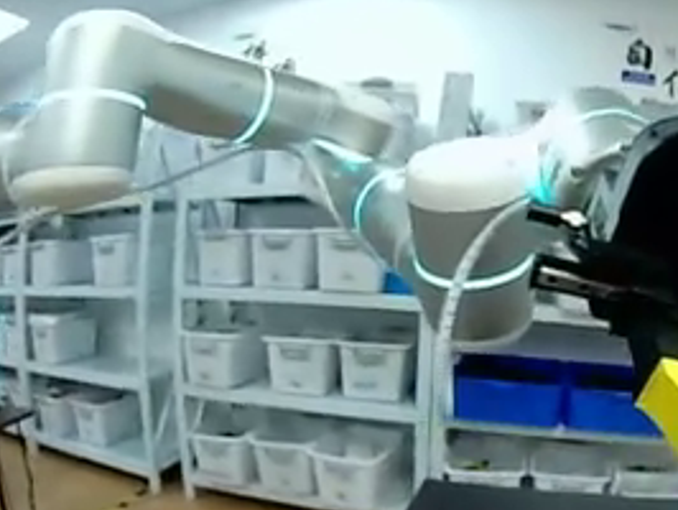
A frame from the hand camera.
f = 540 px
> Has pixel (641, 52) got more than 100 centimetres of space between it and the camera? Reply YES or NO.
YES
> Find the real distance, not the image one, between pixel (567, 31) and pixel (493, 424). Give it in cm.
184
> Looking at this photo, what's the depth of pixel (291, 184) in cm?
218
